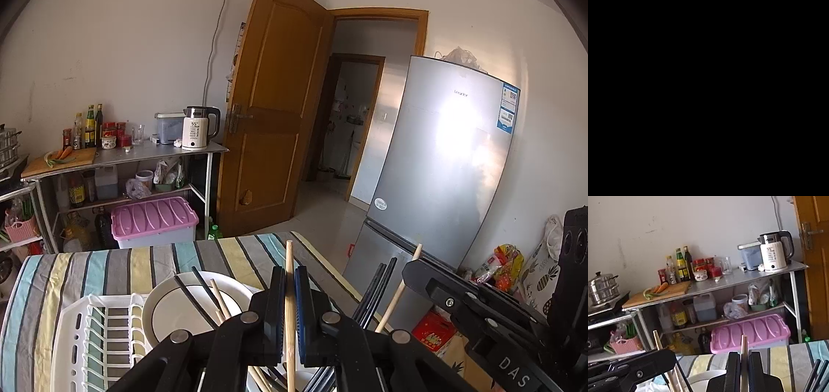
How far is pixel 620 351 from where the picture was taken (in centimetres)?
137.2

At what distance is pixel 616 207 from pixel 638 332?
3.496ft

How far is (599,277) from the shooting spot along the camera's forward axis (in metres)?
1.432

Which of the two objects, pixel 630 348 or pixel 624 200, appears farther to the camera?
pixel 624 200

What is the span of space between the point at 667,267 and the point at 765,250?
0.795 meters

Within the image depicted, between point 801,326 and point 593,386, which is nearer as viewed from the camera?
point 593,386

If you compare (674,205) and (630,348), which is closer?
(630,348)

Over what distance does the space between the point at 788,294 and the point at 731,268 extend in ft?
1.561

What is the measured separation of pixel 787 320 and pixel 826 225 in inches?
30.41

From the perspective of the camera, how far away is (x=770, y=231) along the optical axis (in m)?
1.608

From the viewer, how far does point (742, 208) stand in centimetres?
157.6

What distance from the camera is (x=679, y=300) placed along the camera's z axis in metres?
1.650

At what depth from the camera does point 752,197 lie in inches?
61.07

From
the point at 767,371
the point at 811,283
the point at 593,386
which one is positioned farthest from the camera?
the point at 811,283

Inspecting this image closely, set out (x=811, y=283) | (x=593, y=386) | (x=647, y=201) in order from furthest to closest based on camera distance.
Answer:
1. (x=647, y=201)
2. (x=811, y=283)
3. (x=593, y=386)

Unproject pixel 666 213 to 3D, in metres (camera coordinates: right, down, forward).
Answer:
(-0.349, -0.638, 1.608)

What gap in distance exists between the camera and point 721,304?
5.596 feet

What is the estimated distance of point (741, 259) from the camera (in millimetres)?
1662

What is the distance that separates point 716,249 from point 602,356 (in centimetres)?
119.9

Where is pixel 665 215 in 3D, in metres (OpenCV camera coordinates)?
(-0.357, -0.619, 1.614)

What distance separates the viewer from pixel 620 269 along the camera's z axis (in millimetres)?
1727

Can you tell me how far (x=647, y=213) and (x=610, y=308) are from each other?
808mm

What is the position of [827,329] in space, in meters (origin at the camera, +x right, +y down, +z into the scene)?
(0.898, 0.266, 1.441)
